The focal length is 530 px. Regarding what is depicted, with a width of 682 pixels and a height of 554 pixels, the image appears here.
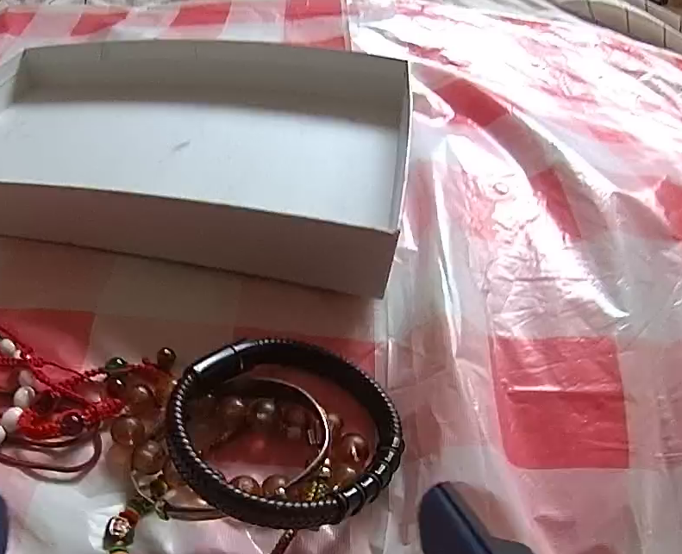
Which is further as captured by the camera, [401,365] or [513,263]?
[513,263]

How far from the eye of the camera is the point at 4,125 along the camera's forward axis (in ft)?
1.01

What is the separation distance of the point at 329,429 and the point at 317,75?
0.24 m

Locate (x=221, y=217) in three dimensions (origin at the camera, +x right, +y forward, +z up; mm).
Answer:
(-45, 200, 23)

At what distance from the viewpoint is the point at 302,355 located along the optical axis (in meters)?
0.19

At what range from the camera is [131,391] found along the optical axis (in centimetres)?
17.5

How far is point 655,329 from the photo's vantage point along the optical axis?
0.667 ft

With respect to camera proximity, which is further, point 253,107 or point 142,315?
point 253,107

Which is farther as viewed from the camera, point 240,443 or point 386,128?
point 386,128

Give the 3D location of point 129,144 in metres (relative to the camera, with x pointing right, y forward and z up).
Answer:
(-0.120, 0.289, 0.081)

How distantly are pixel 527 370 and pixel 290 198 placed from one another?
0.14 metres

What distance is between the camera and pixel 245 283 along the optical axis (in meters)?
0.22

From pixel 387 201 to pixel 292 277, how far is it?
0.08 m

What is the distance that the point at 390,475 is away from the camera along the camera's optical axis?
16.1cm

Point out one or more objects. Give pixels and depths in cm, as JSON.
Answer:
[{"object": "jewelry", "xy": [88, 417], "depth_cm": 16.4}]

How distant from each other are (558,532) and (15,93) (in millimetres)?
432

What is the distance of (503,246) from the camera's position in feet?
0.78

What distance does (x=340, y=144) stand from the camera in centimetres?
30.2
